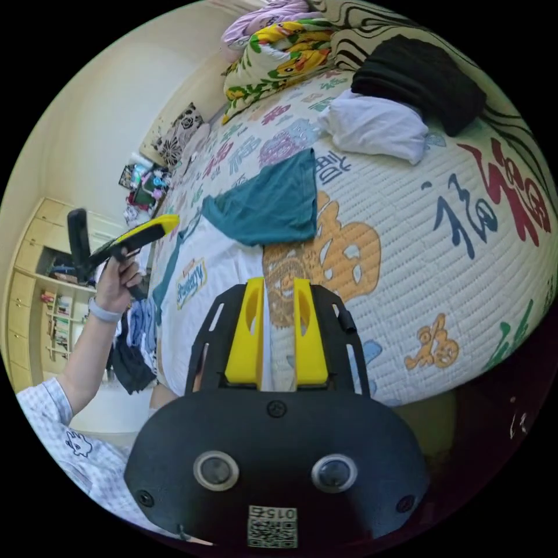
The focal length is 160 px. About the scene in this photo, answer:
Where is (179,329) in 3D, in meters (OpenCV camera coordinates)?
(-0.266, 0.129, 0.389)

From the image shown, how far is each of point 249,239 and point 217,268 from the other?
0.11m

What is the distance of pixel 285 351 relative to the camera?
17.9cm

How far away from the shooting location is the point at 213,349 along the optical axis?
0.07m

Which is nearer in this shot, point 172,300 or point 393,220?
point 393,220

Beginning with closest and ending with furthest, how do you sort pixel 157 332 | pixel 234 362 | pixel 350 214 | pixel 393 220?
pixel 234 362 < pixel 393 220 < pixel 350 214 < pixel 157 332

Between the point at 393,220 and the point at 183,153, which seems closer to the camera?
the point at 393,220

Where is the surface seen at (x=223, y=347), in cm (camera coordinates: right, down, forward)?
(-2.5, 3.0, 7.0)

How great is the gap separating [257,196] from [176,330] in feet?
1.33

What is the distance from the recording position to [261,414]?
0.04 meters

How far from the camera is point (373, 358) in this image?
0.12 m

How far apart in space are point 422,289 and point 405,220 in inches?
2.77

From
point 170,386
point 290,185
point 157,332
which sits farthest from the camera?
point 157,332

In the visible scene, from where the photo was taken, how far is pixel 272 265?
0.713 feet

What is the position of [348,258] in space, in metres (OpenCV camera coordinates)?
(0.073, -0.025, 0.159)

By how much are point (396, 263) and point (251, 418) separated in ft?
0.53

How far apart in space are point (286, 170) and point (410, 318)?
0.869 feet

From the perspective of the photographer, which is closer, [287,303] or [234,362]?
[234,362]

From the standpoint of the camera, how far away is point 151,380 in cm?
47.2

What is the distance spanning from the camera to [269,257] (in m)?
0.22

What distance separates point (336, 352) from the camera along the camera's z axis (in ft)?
0.22

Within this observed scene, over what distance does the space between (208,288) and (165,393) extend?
1.679ft

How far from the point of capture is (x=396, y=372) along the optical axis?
0.11 m
